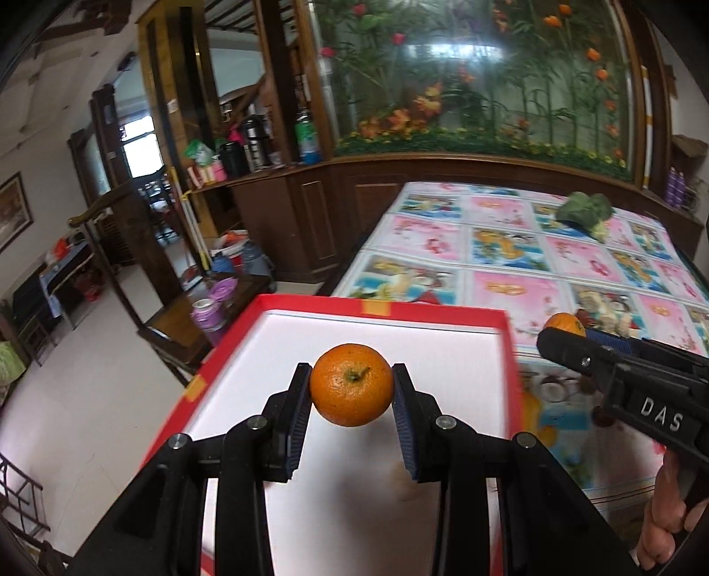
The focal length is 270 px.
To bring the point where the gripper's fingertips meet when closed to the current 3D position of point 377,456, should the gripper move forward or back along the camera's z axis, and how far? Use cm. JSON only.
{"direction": "forward", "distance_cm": 3.9}

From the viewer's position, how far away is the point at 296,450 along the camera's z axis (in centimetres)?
7.8

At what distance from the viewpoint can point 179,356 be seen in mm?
680

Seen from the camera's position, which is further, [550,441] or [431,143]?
[431,143]

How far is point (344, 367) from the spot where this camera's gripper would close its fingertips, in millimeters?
27

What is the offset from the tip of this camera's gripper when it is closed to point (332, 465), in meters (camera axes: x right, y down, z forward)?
(-0.013, 0.082, 0.037)

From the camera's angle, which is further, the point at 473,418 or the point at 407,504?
the point at 473,418

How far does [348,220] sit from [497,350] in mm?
1447

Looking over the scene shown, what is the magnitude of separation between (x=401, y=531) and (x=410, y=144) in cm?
146.2

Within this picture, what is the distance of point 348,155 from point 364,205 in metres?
0.303

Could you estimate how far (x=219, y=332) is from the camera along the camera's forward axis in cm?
51.5

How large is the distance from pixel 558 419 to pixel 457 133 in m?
1.397

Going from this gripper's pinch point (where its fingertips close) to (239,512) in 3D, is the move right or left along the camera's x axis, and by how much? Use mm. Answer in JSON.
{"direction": "left", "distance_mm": 25}

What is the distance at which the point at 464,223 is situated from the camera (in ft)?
1.533

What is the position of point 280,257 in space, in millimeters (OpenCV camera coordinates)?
(-462, -277, 1718)

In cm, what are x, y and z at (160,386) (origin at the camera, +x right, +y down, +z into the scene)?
(-107.2, 48.3, 120.2)

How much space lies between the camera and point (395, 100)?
1098 millimetres

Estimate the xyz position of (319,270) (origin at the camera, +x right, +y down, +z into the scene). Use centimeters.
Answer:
(-20.4, -18.8, 171.2)

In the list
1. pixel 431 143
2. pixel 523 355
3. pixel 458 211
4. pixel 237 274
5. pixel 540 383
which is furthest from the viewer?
pixel 431 143

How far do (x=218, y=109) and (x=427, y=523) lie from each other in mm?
2424

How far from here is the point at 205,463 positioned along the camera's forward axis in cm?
6.3

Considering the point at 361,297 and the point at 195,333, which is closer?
the point at 361,297

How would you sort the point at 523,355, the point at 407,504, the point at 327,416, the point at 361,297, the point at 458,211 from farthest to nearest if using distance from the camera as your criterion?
1. the point at 458,211
2. the point at 361,297
3. the point at 523,355
4. the point at 407,504
5. the point at 327,416

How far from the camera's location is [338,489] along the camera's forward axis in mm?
153

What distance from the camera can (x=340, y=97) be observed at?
1180mm

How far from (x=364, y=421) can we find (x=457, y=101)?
145.5cm

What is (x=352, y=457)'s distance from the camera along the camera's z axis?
0.561ft
